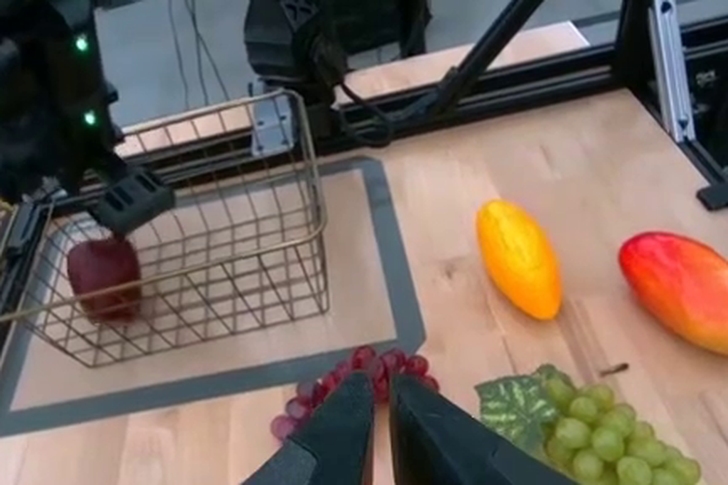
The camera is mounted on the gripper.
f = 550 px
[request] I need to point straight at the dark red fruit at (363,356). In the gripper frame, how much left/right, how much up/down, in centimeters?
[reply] Right: 1.6 cm, down: 12.0 cm.
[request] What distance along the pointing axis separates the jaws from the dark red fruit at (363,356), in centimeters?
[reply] Approx. 28.1 cm.
